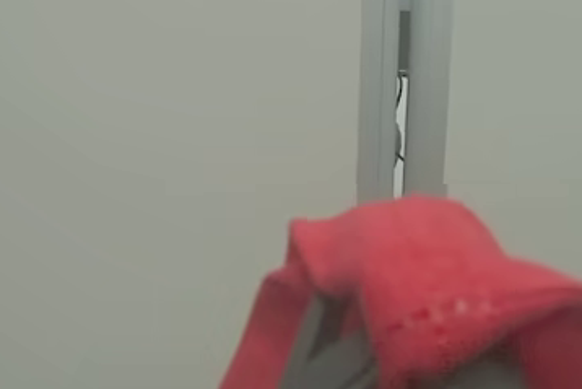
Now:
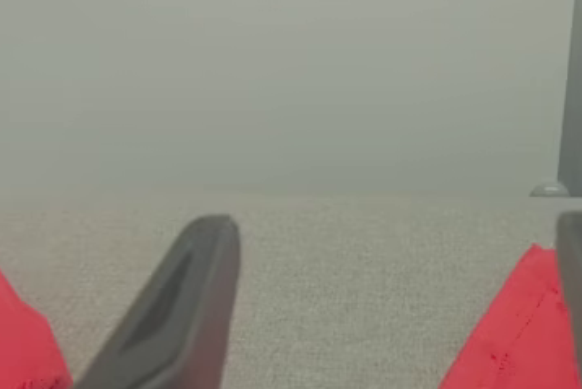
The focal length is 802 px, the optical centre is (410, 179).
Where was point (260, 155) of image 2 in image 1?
out of view
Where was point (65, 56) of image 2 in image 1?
out of view
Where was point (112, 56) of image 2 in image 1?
out of view
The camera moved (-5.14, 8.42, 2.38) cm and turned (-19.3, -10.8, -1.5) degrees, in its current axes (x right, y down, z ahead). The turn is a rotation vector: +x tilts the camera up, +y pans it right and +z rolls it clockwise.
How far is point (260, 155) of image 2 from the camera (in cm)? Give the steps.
Match in image 1: out of view, so can't triangulate
Depth by eye ~ 75.4 cm
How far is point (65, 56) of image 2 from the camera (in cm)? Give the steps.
Match in image 1: out of view, so can't triangulate
Depth by eye ~ 71.5 cm
